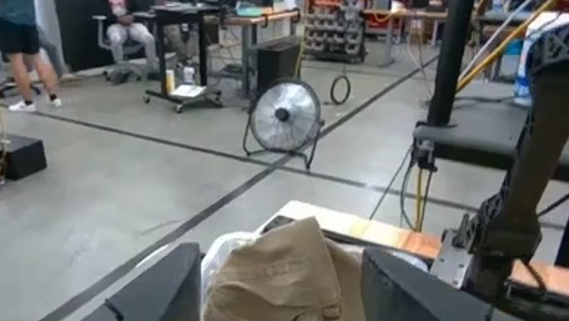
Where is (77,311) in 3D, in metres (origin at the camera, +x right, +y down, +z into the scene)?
(-0.924, 0.672, 2.030)

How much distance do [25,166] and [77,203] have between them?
26.09 inches

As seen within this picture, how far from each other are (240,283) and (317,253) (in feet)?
0.316

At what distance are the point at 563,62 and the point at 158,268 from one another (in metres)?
0.536

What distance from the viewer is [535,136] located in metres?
0.568

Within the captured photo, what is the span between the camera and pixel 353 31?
5580 millimetres

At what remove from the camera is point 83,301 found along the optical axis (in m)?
2.098

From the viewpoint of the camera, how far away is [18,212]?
2.826m

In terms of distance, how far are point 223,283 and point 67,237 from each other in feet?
7.778

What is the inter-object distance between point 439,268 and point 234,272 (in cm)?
38.3

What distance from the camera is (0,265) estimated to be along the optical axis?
7.547 ft

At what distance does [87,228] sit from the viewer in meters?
2.706

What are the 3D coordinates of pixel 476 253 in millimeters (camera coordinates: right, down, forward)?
(285, 140, 733)

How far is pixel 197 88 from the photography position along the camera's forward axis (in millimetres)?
4907

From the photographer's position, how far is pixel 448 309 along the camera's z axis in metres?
0.076

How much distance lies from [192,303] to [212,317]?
472 mm

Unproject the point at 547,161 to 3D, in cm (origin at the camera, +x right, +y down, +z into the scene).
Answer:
(30.3, 0.2, 57.9)

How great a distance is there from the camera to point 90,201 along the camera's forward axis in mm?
3042
